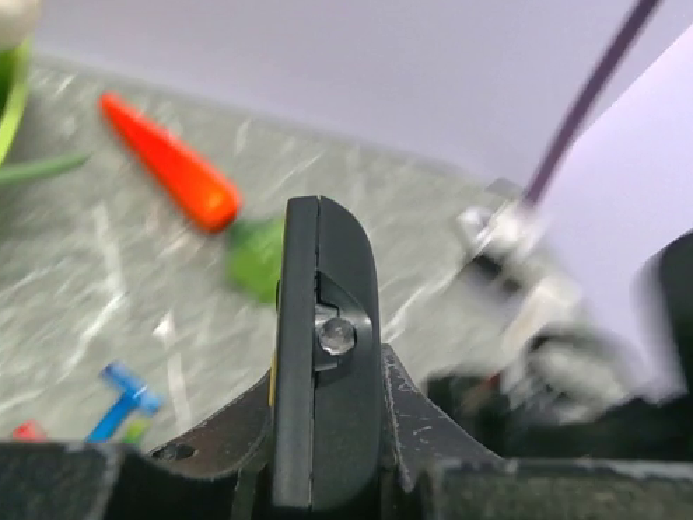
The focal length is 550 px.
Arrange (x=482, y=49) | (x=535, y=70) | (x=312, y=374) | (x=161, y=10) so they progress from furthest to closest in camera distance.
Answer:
(x=535, y=70), (x=482, y=49), (x=161, y=10), (x=312, y=374)

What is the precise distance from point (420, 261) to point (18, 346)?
0.418 m

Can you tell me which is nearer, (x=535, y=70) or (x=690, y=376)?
(x=690, y=376)

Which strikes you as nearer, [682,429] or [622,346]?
[682,429]

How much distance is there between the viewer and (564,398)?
0.240 meters

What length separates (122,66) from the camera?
583mm

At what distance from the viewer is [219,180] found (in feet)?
1.608

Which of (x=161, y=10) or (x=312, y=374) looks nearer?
(x=312, y=374)

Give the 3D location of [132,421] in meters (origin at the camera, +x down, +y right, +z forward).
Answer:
(0.104, -0.138, 0.352)

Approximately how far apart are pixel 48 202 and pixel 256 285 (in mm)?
171

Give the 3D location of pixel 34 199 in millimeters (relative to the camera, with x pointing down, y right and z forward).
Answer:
(-45, -238, 428)

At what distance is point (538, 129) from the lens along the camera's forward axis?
2.756 ft

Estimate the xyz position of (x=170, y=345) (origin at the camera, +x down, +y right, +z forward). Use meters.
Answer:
(0.063, -0.129, 0.404)

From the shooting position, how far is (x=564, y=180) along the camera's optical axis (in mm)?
878

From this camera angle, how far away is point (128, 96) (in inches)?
22.32

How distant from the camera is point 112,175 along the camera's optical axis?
486 millimetres

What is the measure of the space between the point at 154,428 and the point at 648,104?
2.549 feet

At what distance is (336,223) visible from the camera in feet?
0.266

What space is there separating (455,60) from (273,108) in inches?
9.34

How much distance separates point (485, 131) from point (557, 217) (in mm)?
195

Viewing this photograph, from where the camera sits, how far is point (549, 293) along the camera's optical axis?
0.254 metres

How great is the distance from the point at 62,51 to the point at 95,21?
45mm

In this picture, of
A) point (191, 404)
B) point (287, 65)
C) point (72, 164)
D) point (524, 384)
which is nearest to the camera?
point (524, 384)
